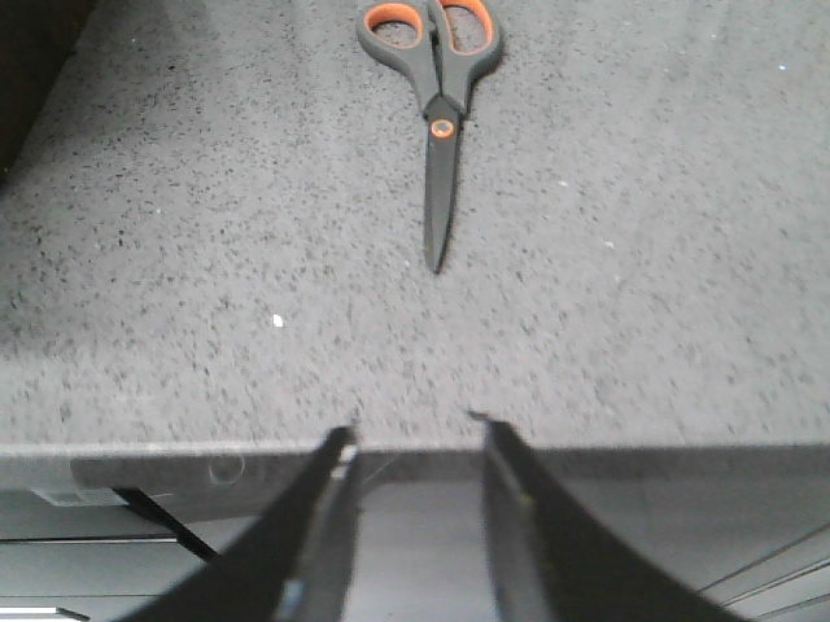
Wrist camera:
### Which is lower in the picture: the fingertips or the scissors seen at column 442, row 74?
the fingertips

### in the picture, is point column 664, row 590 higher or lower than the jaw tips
lower

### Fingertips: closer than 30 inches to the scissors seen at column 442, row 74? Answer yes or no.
yes

